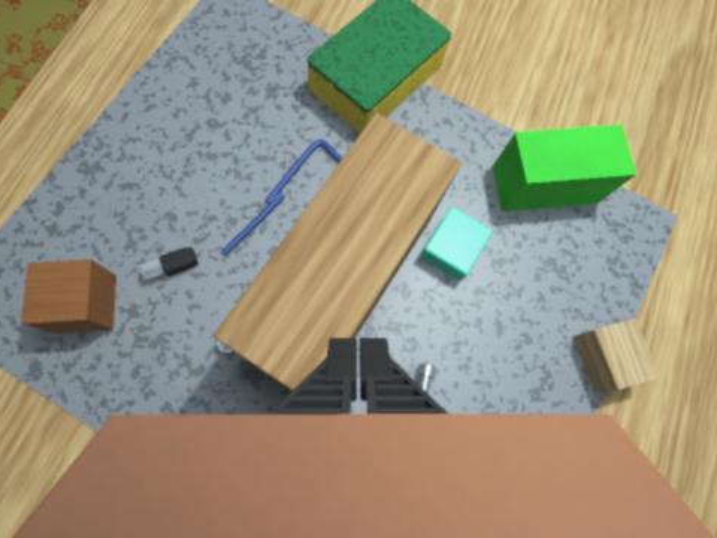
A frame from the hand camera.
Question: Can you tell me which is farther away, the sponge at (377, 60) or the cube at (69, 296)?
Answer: sponge

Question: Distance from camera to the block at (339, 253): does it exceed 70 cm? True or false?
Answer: false

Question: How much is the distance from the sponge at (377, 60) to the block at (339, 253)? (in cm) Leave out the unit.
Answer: 18.8

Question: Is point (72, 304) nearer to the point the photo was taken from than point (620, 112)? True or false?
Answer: true

